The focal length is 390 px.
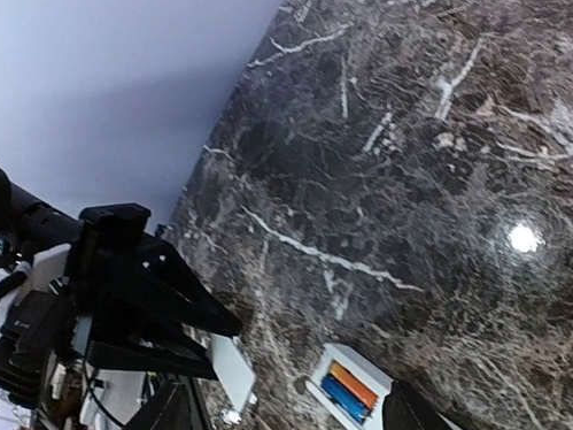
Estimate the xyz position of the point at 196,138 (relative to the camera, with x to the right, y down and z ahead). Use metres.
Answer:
(-0.163, -0.139, 0.696)

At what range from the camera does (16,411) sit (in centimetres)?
275.0

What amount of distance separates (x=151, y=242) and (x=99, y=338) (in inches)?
2.66

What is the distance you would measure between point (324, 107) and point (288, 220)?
0.390 feet

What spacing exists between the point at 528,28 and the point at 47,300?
0.313 m

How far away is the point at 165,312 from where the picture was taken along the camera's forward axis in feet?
0.661

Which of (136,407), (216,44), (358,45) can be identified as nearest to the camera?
(358,45)

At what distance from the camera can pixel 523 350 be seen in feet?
0.514

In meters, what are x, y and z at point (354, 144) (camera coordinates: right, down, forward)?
(0.057, -0.059, 0.322)

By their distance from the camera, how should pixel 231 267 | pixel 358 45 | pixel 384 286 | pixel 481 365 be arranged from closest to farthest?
1. pixel 481 365
2. pixel 384 286
3. pixel 358 45
4. pixel 231 267

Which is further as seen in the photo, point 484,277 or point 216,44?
point 216,44

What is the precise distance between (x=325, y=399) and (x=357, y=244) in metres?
0.111

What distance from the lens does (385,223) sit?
26.4 centimetres

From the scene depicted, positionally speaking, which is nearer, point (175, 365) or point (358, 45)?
point (175, 365)

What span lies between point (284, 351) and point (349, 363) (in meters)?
0.098

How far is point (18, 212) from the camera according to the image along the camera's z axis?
21.5 cm

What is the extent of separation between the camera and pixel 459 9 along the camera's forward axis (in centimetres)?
26.1

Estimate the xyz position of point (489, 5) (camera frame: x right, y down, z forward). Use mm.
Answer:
(151, -154, 236)

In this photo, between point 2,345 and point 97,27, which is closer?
point 2,345

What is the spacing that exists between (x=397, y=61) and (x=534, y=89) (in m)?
0.140

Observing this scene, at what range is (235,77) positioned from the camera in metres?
0.678

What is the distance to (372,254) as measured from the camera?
0.265m

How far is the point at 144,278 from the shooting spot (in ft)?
0.647
